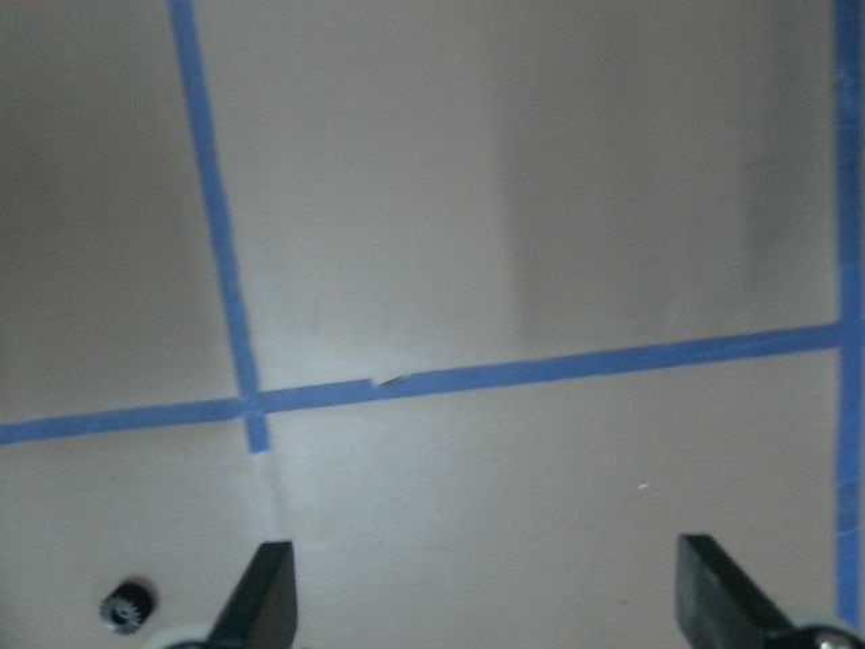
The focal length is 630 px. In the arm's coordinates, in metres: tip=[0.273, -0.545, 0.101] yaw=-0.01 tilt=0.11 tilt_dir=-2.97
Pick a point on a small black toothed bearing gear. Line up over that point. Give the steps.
Small black toothed bearing gear: pixel (130, 605)
Spot straight below the gripper: (492, 427)
Error right in the picture ≈ -0.171 m
Error up in the picture ≈ -0.088 m
Picture right, in the arm's axes = (cos(yaw), sin(yaw)) = (cos(-0.01), sin(-0.01)) = (1.000, -0.010)
Picture up, in the arm's axes = (-sin(yaw), cos(yaw)) = (0.010, 1.000)
Move = error right × picture right + error up × picture up = -0.171 × (1.000, -0.010) + (-0.088) × (0.010, 1.000) = (-0.172, -0.086) m
Target = tip + move = (0.273, -0.545) + (-0.172, -0.086) = (0.101, -0.631) m
Length of the move = √((-0.172)² + (-0.086)²) = 0.192 m
Lined up to begin with (within 0.02 m)? 0.192 ≥ 0.02, so no
